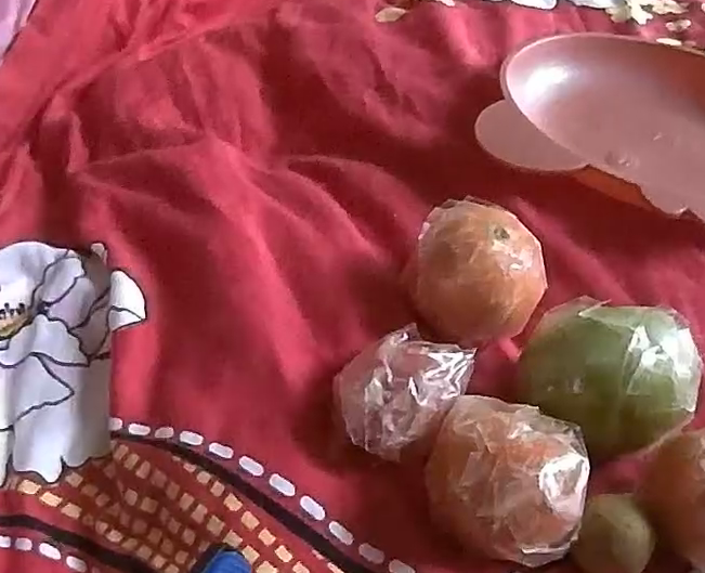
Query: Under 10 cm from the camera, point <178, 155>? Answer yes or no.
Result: no
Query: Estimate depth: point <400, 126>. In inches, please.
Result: 10.4 in
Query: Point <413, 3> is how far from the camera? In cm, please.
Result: 35.5 cm
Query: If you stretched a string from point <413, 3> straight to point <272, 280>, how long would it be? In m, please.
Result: 0.229 m
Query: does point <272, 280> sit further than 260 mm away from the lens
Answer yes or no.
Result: no
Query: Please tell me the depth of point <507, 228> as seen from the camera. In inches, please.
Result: 7.3 in
